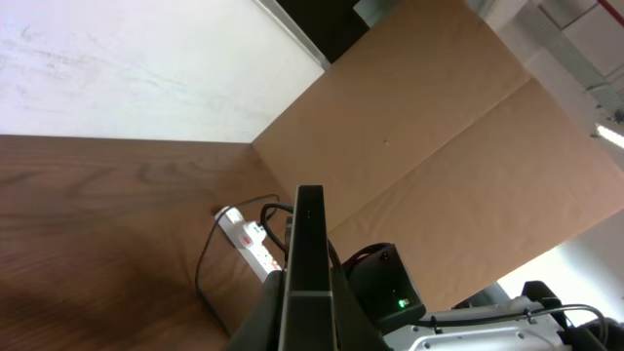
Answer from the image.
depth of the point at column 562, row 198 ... 33.0 inches
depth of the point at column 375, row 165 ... 38.6 inches
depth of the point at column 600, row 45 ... 107.6 inches
